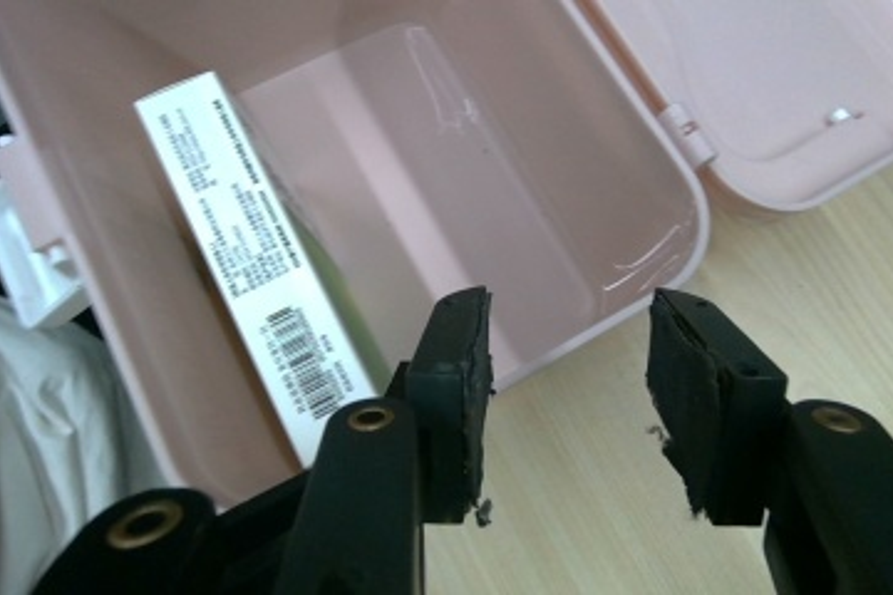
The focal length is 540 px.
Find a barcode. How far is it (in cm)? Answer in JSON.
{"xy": [308, 380], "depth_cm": 16.7}
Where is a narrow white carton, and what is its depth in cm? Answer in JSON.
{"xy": [254, 244], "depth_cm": 17.5}
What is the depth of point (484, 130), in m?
0.289
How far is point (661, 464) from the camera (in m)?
0.261
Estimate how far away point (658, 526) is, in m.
0.255
